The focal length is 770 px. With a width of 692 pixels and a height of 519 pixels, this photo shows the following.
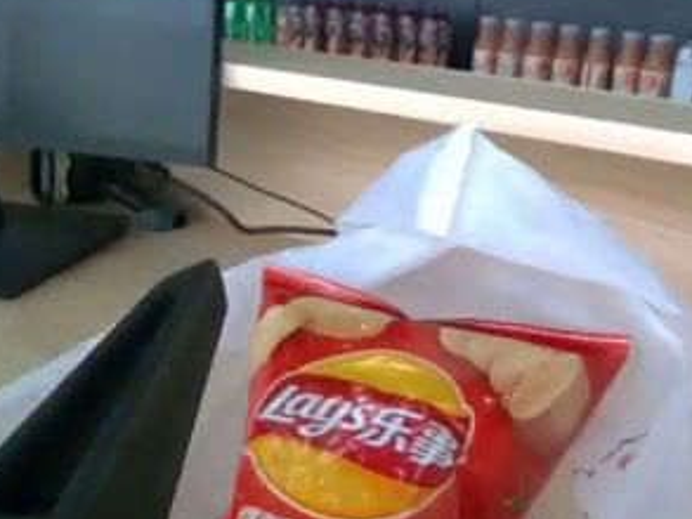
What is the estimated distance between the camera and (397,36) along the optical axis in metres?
1.84

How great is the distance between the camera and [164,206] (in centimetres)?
70.1

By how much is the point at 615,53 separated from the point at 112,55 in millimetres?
1412

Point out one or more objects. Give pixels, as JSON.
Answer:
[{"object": "chips bag", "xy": [393, 480]}, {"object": "shopping bag", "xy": [641, 503]}]

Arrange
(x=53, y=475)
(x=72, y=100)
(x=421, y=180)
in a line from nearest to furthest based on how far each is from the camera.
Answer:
(x=53, y=475), (x=421, y=180), (x=72, y=100)

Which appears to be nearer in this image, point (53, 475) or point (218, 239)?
point (53, 475)

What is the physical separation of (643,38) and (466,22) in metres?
0.47

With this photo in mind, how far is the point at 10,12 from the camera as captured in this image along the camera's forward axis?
1.777 feet

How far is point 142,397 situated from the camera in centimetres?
9.6

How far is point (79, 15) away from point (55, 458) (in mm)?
489

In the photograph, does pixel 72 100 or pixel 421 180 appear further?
pixel 72 100

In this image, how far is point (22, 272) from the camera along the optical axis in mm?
591

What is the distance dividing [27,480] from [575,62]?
5.780 ft

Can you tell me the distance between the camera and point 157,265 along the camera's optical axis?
2.018 ft

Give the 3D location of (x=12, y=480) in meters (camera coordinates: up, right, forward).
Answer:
(-0.023, -0.034, 0.084)

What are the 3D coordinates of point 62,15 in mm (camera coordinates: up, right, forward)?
(152, -174, 530)

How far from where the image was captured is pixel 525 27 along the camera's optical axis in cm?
172.9

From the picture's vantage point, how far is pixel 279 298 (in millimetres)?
283
